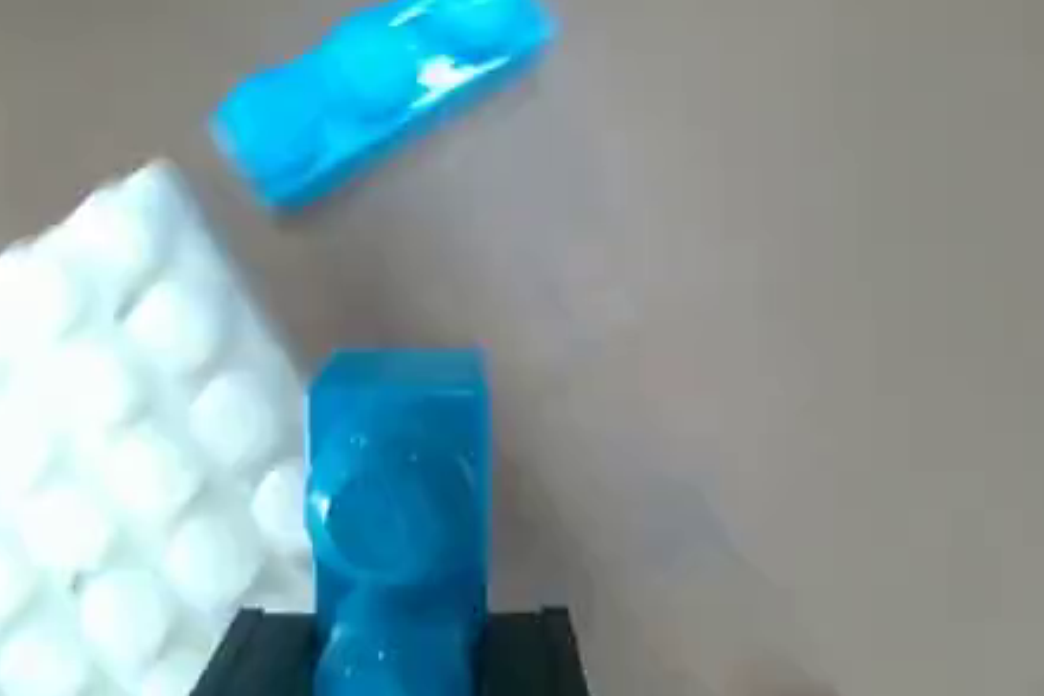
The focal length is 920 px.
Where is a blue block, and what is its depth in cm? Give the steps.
Location: (299, 131)
Opposite edges: (349, 20), (415, 129)
Apparent size = sqrt((415 - 349)**2 + (129 - 20)**2) = 127 px
True size ~ 3.6 cm
Depth = focal length * true size / apparent size = 920 * 3.6 / 127 = 26.1 cm
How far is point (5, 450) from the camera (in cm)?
27.1
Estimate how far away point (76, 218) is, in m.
0.264
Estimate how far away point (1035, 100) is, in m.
0.296
